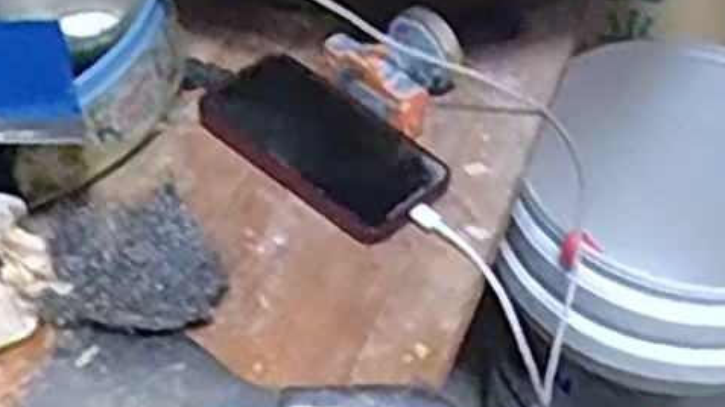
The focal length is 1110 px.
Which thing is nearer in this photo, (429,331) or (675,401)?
(429,331)

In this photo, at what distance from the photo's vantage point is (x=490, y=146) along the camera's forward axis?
713 mm

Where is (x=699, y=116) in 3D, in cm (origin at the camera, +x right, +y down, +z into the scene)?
(31.8, -8.3, 103.8)

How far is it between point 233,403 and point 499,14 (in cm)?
34.5

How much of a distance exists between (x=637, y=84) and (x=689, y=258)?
0.188 metres

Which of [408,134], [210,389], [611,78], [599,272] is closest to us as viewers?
[210,389]

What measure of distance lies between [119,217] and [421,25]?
23.7 centimetres

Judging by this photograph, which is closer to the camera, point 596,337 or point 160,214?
point 160,214

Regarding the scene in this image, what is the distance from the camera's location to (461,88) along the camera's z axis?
0.743 metres

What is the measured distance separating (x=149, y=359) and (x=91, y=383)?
3.1 centimetres

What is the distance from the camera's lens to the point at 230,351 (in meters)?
0.599

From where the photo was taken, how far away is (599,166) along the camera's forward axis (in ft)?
3.608

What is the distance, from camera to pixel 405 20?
706 mm

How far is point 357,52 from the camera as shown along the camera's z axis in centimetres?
69.5

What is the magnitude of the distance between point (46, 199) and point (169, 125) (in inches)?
4.06

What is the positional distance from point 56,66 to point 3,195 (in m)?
0.075

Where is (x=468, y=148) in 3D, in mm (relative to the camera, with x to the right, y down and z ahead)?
(68, -36, 714)

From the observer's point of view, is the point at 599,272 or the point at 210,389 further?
the point at 599,272

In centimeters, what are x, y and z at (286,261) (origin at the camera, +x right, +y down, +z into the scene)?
(-4.3, 3.3, 63.5)

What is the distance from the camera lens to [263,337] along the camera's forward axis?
0.602 meters

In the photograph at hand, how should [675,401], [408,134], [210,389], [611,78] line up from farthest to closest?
[611,78] > [675,401] > [408,134] > [210,389]

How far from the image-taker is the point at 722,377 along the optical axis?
898 mm

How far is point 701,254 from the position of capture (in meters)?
1.094
